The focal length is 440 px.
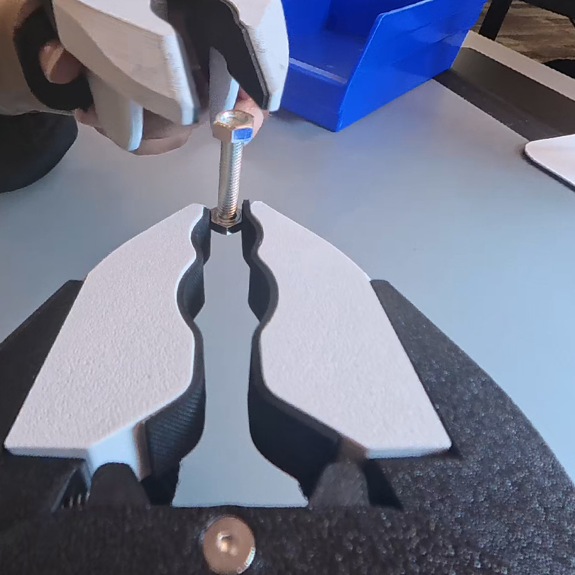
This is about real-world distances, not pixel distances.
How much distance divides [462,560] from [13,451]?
0.192 ft

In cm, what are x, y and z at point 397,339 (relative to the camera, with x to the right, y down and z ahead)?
(1.9, 0.9, 8.7)

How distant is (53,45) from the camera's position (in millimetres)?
129

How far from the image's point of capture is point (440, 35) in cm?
45.2

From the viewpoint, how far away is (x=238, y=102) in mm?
185

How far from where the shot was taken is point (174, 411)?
0.070 m

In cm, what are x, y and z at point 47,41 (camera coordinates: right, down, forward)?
(-8.0, -8.2, 12.8)

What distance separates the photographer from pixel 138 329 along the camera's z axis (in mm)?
81

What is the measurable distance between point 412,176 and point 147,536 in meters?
0.349

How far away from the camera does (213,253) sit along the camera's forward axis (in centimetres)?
26.2

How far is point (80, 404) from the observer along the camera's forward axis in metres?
0.068

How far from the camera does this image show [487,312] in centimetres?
27.0

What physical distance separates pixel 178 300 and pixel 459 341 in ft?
0.648

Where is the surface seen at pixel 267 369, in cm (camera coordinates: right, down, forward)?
(-0.4, 1.3, 7.7)

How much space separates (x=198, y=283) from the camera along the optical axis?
0.330 ft
